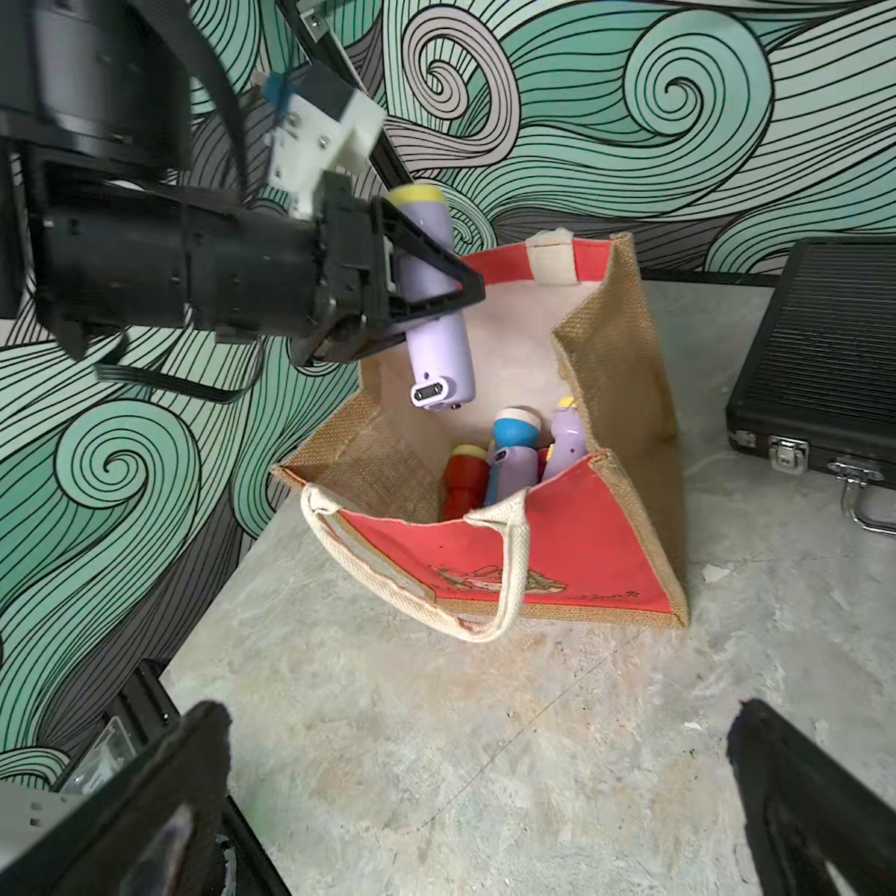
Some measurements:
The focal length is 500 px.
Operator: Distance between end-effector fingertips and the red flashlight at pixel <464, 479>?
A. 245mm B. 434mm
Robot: B
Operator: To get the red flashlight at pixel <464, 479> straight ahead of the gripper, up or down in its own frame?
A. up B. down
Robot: B
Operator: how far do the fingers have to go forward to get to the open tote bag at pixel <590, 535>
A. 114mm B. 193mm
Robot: B
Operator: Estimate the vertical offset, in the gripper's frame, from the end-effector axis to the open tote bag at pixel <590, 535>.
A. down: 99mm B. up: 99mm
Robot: A
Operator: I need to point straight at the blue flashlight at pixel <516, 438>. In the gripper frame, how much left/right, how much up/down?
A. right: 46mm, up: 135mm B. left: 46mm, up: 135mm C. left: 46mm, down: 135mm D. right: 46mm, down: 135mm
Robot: D
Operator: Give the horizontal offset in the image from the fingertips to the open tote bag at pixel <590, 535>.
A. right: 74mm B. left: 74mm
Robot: A
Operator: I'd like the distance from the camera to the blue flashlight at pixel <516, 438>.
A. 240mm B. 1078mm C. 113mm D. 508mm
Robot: D
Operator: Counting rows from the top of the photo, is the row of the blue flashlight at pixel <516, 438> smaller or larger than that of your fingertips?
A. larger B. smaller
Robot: B
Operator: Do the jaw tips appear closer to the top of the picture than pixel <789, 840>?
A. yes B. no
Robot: A
